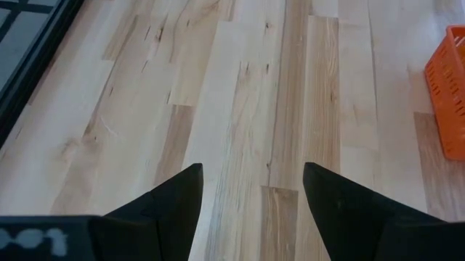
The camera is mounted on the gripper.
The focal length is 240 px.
From the fingertips, how far forward (along the gripper axis) is the basket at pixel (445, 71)?
Options: 35.2 centimeters | 17.4 centimeters | 8.6 centimeters | 4.3 centimeters
17.4 centimeters
Sideways move to line up with the basket, please.
Options: right by 22.6 centimeters | left by 22.6 centimeters
right by 22.6 centimeters
Which one, up or down in the camera frame, makes the tool point straight at the basket?
Options: up | down
up
